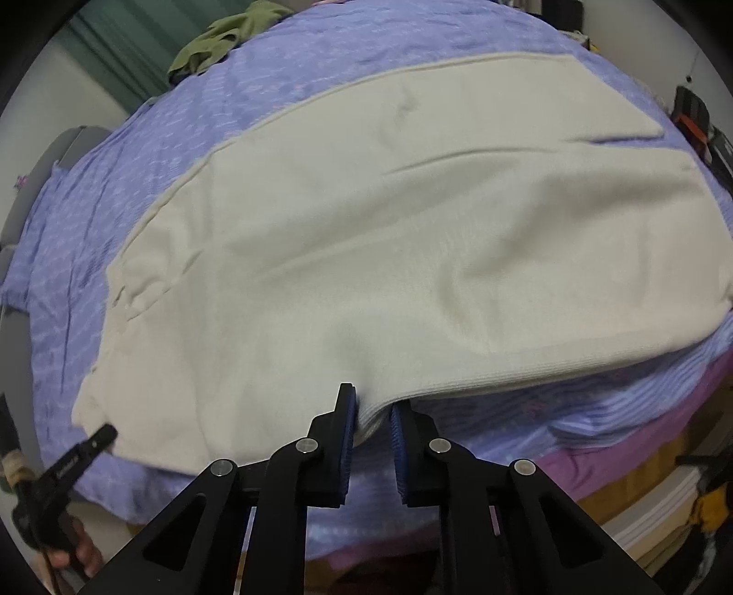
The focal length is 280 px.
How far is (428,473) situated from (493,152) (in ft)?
0.732

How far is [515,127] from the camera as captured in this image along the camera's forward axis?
211 mm

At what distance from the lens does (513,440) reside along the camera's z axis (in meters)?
0.166

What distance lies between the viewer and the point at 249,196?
0.818 ft

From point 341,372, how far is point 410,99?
0.981ft

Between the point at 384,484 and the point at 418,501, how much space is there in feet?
0.445

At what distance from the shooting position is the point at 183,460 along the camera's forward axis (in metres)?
0.216

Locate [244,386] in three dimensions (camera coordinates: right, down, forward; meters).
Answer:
(-0.096, 0.055, 0.197)

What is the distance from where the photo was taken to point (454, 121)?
227 millimetres

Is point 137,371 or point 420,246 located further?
point 137,371

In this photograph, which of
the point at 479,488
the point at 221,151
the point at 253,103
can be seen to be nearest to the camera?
the point at 479,488

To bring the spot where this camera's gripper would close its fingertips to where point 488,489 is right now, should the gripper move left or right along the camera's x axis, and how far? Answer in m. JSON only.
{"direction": "right", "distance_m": 0.028}

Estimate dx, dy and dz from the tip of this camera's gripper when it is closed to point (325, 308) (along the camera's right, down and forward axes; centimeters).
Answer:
(-3.3, -4.1, 7.3)

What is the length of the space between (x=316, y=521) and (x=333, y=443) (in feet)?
0.558

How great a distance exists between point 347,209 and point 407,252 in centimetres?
5.8

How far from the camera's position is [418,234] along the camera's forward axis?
0.639 feet

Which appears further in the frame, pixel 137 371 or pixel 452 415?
pixel 137 371

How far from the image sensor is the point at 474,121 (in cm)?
22.3

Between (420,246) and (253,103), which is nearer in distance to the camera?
(420,246)

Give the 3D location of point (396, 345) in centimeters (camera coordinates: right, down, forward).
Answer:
(1.6, 1.9, 17.5)

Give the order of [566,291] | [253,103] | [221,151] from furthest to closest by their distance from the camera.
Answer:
[253,103] → [221,151] → [566,291]

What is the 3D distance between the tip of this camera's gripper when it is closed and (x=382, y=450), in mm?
77

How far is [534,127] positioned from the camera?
208mm

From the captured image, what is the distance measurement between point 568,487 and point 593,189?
269mm

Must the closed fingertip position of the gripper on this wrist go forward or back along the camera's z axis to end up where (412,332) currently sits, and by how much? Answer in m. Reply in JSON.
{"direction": "forward", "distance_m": 0.049}

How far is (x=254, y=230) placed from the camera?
0.721 ft

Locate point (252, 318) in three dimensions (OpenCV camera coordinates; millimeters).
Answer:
(-93, 3, 209)
